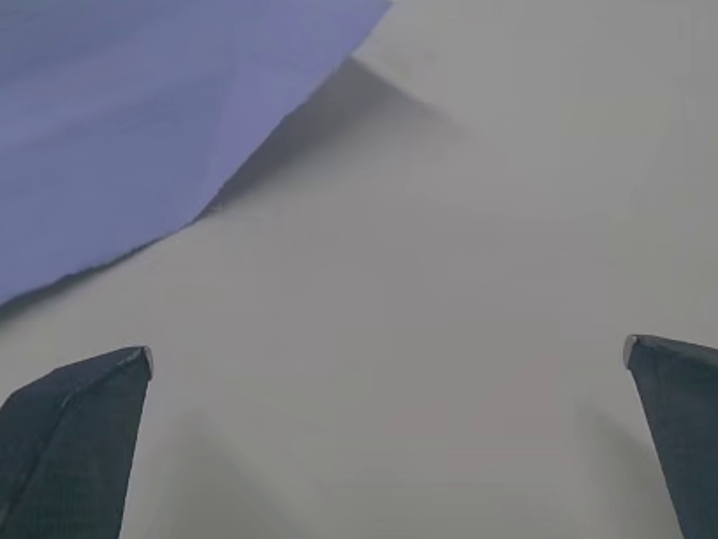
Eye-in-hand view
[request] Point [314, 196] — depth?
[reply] 16.3 cm, roughly.
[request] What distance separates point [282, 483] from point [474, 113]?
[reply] Somewhere around 11.7 cm.
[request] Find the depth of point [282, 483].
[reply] 11.1 cm, roughly.
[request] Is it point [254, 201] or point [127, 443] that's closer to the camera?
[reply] Point [127, 443] is closest.
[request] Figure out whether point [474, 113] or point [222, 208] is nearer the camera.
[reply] That would be point [222, 208].
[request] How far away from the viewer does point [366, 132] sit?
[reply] I'd estimate 17.8 cm.
